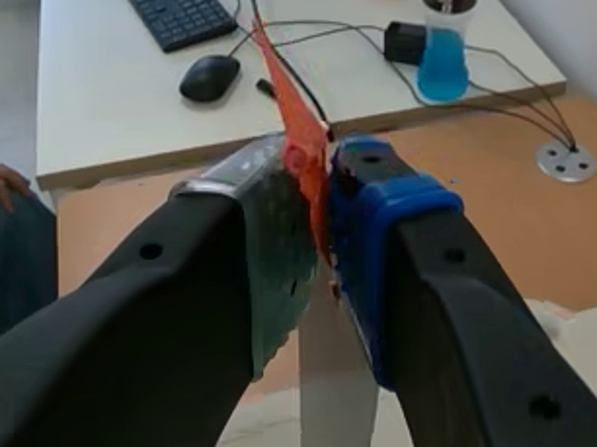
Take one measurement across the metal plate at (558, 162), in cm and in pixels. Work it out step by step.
Real span ≈ 7.2 cm
Opposite edges: (537, 162), (596, 162)
Span in the image = 596 - 537 = 59 px
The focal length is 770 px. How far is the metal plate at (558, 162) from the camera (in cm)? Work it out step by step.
Depth = focal length · real span / span in the image = 770 · 7.2 / 59 = 94.0 cm
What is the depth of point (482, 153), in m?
0.947
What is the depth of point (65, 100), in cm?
98.4
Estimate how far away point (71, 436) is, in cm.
6.8
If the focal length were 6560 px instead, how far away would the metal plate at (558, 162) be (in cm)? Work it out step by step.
Depth = focal length · real span / span in the image = 6560 · 7.2 / 59 = 800.5 cm
